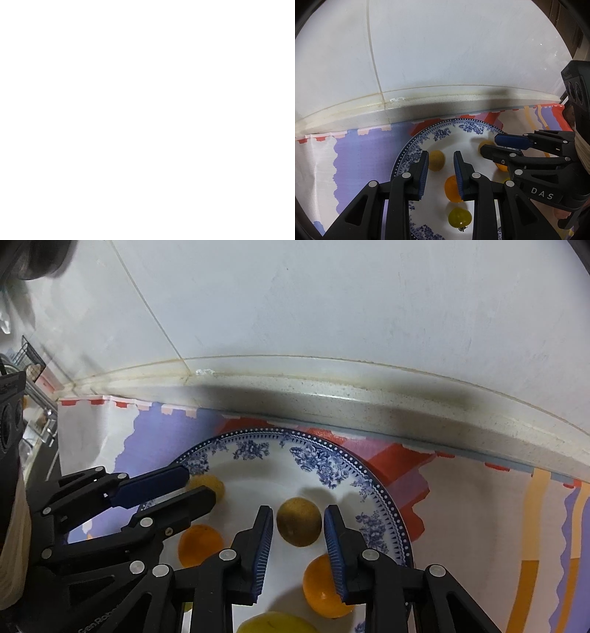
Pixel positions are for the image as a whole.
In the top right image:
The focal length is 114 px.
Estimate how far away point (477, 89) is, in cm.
17.9
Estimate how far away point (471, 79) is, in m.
0.16
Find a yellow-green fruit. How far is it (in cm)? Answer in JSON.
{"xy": [459, 217], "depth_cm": 9.5}
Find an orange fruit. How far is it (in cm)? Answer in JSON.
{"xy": [451, 189], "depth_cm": 11.3}
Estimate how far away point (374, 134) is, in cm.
15.8
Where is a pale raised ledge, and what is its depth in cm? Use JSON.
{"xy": [424, 103], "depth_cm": 16.2}
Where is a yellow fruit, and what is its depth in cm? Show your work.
Position in the image: (436, 160)
Edge pixels: (436, 171), (437, 150)
Size in the image = √((437 - 436)² + (171 - 150)²) = 21 px
Physical size ≈ 2.9 cm
Distance = focal length × physical size / size in the image = 114 × 2.9 / 21 = 15.7 cm
